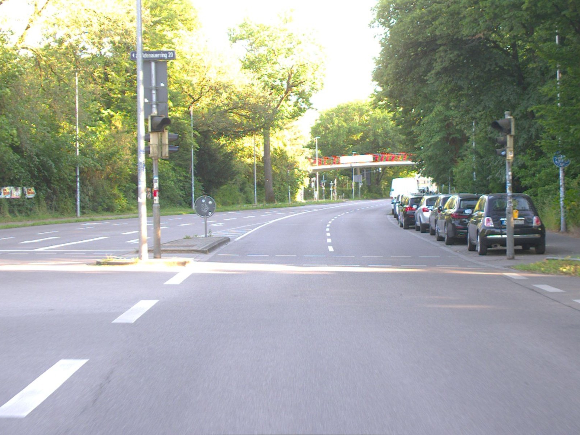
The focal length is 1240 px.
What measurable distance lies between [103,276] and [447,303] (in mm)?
7144

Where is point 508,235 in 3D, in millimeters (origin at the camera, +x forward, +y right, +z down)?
(29651, 5205, 423)

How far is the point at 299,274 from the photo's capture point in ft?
72.5

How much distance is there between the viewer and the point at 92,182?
72.8m

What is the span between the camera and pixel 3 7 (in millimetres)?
56764

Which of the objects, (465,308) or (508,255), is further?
(508,255)

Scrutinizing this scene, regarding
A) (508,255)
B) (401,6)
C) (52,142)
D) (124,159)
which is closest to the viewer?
(508,255)

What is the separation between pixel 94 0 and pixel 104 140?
1288 centimetres

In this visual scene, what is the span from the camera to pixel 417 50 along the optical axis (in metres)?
55.0

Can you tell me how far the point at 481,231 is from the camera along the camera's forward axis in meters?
32.3

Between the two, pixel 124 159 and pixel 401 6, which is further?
pixel 124 159

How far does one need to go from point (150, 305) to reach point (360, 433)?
28.5ft

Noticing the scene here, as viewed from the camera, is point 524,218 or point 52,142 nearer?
point 524,218

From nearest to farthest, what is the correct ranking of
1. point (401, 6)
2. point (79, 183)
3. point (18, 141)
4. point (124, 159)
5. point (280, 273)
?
point (280, 273)
point (401, 6)
point (18, 141)
point (79, 183)
point (124, 159)

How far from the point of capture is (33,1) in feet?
224

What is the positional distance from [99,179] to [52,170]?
10.1 metres

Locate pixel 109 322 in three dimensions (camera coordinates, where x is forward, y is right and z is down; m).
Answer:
(14.42, -2.10, 1.21)

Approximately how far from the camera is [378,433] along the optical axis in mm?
8112

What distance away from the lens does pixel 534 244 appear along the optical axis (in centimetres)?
3035

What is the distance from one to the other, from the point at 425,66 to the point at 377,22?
4089 millimetres

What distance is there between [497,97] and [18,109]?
2242cm

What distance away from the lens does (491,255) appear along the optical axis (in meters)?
28.7

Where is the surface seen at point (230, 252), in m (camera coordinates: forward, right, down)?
(29.69, -1.42, 0.84)
